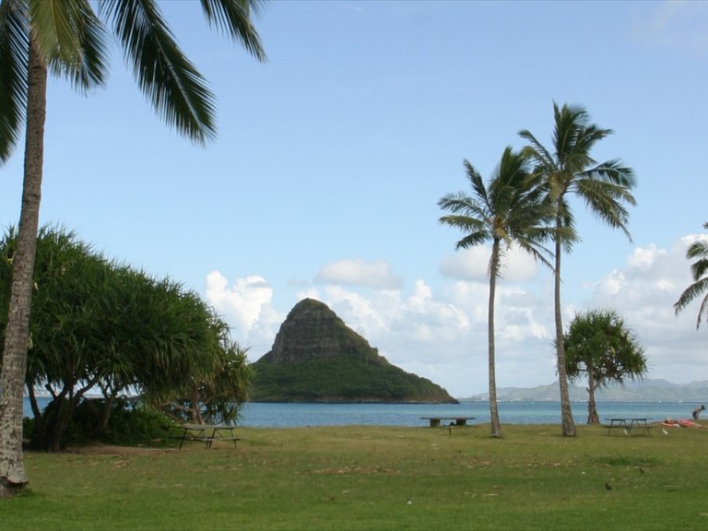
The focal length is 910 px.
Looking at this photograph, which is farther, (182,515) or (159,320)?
(159,320)

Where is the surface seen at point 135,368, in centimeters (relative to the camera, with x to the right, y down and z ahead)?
(-611, 288, 2542)

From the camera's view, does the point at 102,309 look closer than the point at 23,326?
No

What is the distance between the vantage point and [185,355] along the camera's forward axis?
82.4 ft

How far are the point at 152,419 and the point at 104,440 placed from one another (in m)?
2.11

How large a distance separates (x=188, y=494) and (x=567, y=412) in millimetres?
23695

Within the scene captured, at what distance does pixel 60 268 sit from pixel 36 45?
16.5 metres

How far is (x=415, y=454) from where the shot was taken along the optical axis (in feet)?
77.3

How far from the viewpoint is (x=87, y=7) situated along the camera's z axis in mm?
14169

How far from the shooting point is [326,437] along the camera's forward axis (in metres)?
32.4

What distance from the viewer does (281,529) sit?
10.2 m

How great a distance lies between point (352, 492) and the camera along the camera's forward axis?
14247 millimetres

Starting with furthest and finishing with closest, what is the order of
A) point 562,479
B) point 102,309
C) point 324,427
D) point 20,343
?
1. point 324,427
2. point 102,309
3. point 562,479
4. point 20,343

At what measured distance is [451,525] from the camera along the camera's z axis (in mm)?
10473

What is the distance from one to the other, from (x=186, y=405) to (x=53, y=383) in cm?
1272

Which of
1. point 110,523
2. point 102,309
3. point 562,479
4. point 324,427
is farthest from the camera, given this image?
point 324,427

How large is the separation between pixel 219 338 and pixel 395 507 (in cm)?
2004

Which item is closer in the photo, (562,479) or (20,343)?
(20,343)

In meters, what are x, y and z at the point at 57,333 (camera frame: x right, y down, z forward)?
(-7.90, 1.81, 24.13)

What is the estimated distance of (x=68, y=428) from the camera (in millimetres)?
26183

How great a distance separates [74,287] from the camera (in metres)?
25.4

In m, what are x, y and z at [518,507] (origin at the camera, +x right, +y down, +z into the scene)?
(2.21, 3.26, 12.35)

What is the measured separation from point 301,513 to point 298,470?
6.93 m
